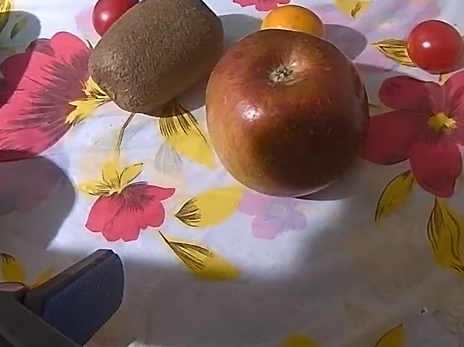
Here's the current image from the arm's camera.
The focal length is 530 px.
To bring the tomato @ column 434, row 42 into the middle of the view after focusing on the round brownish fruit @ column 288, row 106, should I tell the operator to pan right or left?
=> right
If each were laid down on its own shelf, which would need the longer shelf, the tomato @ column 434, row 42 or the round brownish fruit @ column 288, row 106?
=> the round brownish fruit
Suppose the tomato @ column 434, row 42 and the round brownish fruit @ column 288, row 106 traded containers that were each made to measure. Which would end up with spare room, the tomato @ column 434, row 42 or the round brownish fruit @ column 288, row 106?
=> the tomato
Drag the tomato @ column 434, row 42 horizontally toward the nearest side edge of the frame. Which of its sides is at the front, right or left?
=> right
